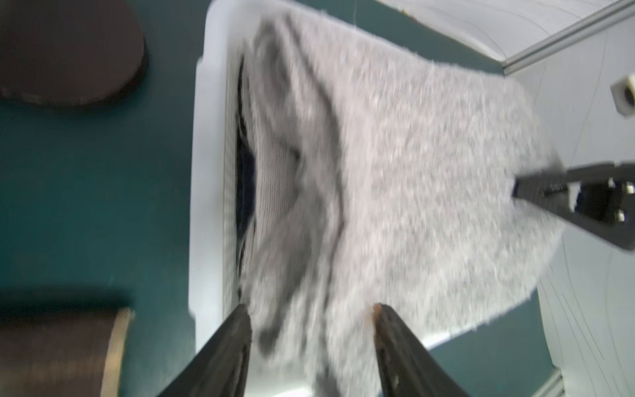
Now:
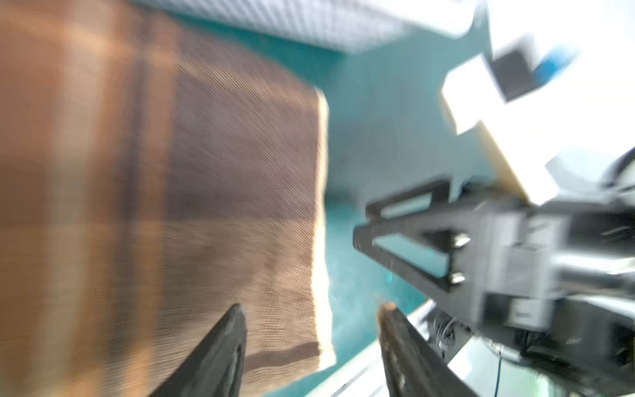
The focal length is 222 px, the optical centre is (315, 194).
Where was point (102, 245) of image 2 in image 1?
out of view
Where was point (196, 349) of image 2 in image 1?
on the gripper
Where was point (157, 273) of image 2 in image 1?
out of view
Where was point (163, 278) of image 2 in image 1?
out of view
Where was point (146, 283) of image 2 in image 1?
out of view
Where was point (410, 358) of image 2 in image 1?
on the gripper
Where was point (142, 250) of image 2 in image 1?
out of view
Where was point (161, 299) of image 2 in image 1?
out of view
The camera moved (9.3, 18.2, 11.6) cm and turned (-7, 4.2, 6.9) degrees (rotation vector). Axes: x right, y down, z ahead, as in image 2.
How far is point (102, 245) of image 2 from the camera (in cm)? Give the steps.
In image 1: out of view, so can't triangulate
Depth ~ 12.5 cm
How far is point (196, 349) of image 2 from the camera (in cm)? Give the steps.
In image 1: it moves with the camera, so can't triangulate
Depth ~ 7.0 cm
